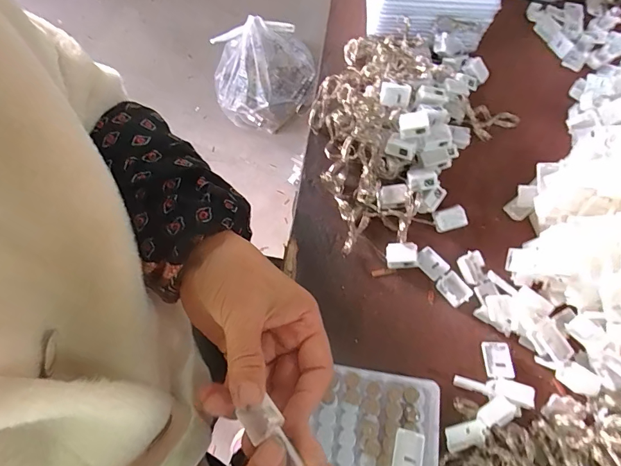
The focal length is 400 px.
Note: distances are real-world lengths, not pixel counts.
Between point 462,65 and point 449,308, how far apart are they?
273mm

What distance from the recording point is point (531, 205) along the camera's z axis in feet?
1.21

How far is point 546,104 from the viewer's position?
1.447ft

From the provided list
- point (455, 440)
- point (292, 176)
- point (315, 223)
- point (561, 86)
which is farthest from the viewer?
point (292, 176)

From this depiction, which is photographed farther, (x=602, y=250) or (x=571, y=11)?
(x=571, y=11)

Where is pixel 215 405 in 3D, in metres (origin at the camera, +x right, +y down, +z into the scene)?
(-0.054, 0.098, 0.229)

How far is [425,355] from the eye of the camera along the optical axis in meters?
0.34

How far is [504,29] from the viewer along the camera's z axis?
49.8cm

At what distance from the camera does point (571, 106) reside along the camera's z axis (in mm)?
428

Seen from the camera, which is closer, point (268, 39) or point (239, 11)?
point (268, 39)

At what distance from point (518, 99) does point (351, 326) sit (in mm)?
319

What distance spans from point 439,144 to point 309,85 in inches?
39.96

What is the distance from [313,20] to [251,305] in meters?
1.37

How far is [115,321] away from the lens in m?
0.23

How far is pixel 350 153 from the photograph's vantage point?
39.8 centimetres

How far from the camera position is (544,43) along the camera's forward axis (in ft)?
1.58

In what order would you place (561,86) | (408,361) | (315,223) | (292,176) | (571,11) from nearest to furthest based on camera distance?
(408,361), (315,223), (561,86), (571,11), (292,176)

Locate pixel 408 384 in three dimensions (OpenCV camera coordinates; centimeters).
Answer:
(7.4, 11.3, 30.3)

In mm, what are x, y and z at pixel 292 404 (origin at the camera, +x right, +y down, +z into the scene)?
(-10, 99, 234)

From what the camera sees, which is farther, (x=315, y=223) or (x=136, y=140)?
(x=315, y=223)

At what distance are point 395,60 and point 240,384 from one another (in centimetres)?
36.2

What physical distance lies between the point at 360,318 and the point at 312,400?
12.3cm

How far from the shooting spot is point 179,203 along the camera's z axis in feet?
0.88
